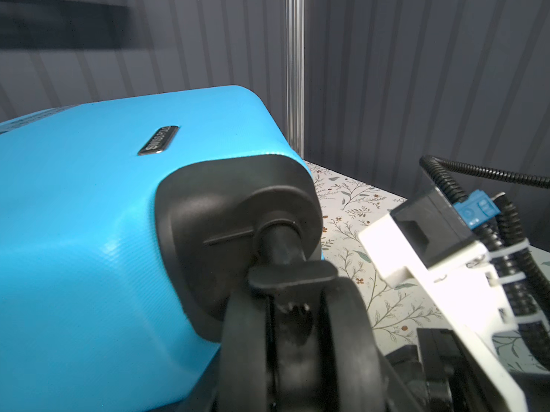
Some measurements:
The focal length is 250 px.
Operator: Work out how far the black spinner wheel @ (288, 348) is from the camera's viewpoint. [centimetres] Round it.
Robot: About 6 centimetres
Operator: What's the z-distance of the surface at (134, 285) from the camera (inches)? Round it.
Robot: About 4 inches
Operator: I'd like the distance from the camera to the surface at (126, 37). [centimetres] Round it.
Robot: About 47 centimetres
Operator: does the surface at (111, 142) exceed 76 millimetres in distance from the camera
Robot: Yes
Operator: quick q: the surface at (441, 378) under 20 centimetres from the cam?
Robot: Yes
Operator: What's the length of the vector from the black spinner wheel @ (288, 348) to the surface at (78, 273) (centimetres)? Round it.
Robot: About 7 centimetres
